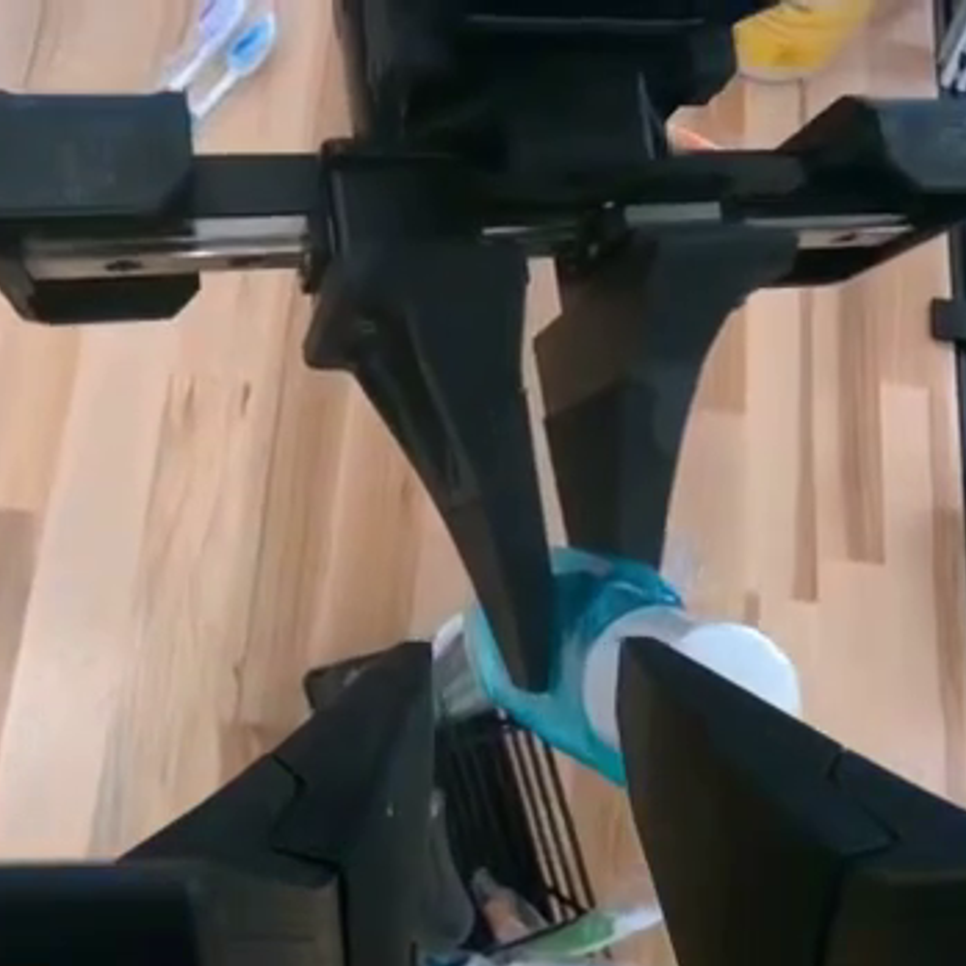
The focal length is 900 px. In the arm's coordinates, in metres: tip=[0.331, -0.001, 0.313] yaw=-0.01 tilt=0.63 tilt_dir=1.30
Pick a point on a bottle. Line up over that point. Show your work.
Bottle: pixel (618, 599)
Spot straight below the gripper: (352, 725)
Offset right in the image ≈ 0.020 m
Offset up in the image ≈ 0.012 m
Image right, in the arm's axes = (cos(yaw), sin(yaw)) = (cos(-0.01), sin(-0.01)) = (1.000, -0.010)
Image up, in the arm's axes = (-sin(yaw), cos(yaw)) = (0.010, 1.000)
Move = offset right × image right + offset up × image up = 0.020 × (1.000, -0.010) + 0.012 × (0.010, 1.000) = (0.020, 0.012) m
Target = tip + move = (0.331, -0.001) + (0.020, 0.012) = (0.351, 0.011) m
Distance to move = √(0.020² + 0.012²) = 0.023 m
Lined up before moving (within 0.02 m)? 0.023 ≥ 0.02, so no
